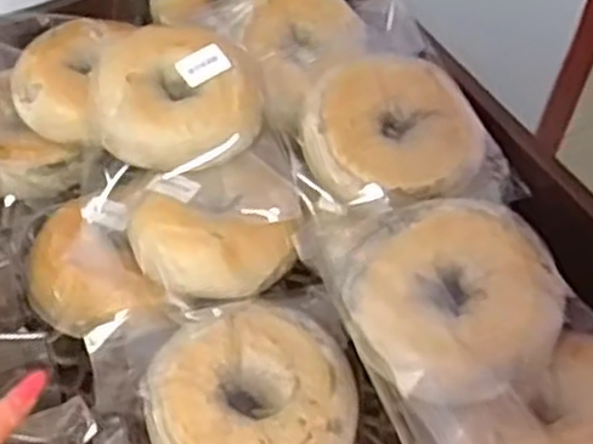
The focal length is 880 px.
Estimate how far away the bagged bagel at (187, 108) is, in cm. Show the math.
Opposite edges: (89, 99), (264, 99)
True span ≈ 11.0 cm
Apparent span = 264 − 89 = 175 px
Distance from the camera = focal length × true span / apparent span = 880 × 11.0 / 175 = 55.3 cm
